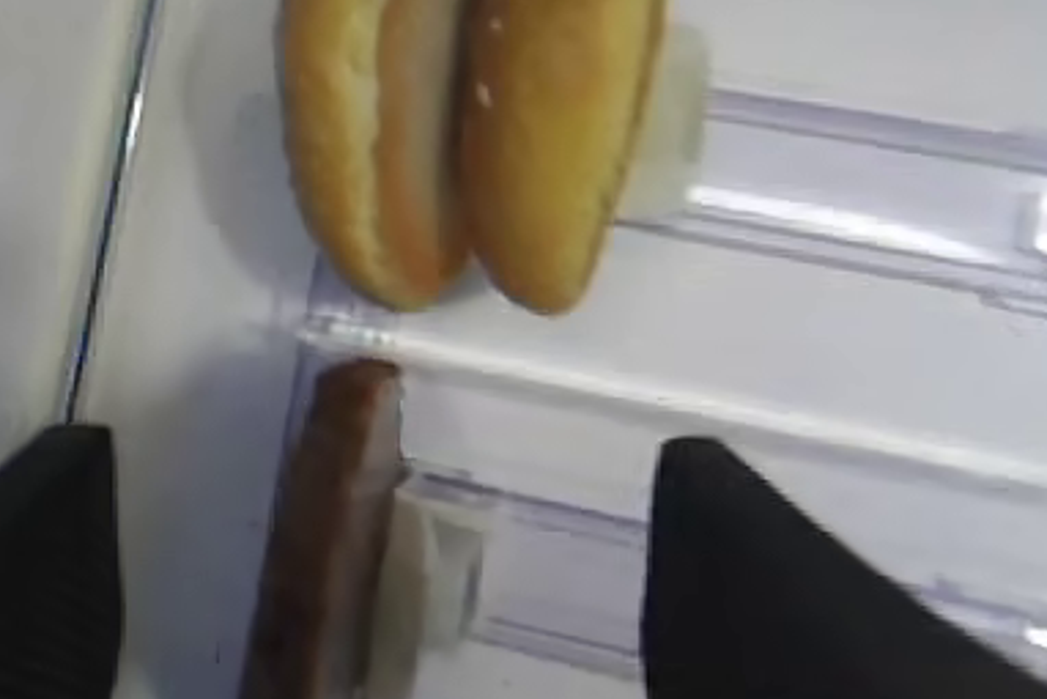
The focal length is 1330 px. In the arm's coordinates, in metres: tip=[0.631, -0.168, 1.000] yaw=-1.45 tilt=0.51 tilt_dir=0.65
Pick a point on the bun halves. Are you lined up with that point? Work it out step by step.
Bun halves: at (478, 58)
Spot straight below the gripper: (618, 385)
Gap right in the picture ≈ -0.016 m
Gap up in the picture ≈ 0.061 m
Picture right, in the arm's axes = (cos(yaw), sin(yaw)) = (cos(-1.45), sin(-1.45)) = (0.121, -0.993)
Picture up, in the arm's axes = (-sin(yaw), cos(yaw)) = (0.993, 0.121)
Move = gap right * picture right + gap up * picture up = -0.016 * (0.121, -0.993) + 0.061 * (0.993, 0.121) = (0.059, 0.023) m
Target = tip + move = (0.631, -0.168) + (0.059, 0.023) = (0.690, -0.145) m
Distance to move = sqrt(0.059^2 + 0.023^2) = 0.063 m
Lined up (within 0.02 m)? 0.063 >= 0.02, so no
